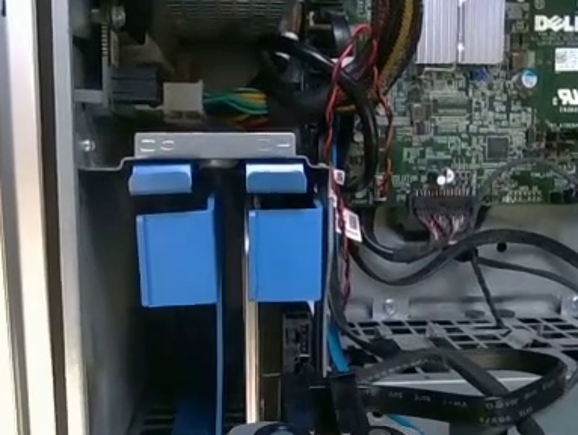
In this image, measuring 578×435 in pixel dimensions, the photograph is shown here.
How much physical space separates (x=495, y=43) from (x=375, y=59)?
9.5cm

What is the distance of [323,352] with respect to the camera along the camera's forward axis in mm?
181

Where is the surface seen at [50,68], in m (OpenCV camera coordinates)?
(-0.060, -0.037, 0.147)

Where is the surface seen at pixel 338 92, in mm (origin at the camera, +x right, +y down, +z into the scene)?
(20, -50, 242)

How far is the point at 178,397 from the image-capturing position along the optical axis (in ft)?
0.880

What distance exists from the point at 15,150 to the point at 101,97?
166 millimetres

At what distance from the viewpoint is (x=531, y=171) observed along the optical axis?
31.5 centimetres

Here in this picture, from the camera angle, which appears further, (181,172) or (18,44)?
(18,44)

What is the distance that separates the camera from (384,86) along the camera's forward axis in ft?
0.813

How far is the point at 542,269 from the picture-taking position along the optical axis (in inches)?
13.08

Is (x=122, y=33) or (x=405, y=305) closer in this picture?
(x=122, y=33)

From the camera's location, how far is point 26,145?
0.308m

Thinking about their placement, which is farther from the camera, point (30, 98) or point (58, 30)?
point (30, 98)

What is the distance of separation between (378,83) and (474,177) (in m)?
0.096

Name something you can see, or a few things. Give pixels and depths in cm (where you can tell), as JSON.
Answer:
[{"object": "disk", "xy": [285, 256], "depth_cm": 16.8}, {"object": "black wire", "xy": [451, 397]}]

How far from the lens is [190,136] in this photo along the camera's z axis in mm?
164

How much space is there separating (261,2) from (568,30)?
0.178 meters

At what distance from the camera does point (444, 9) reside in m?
0.295
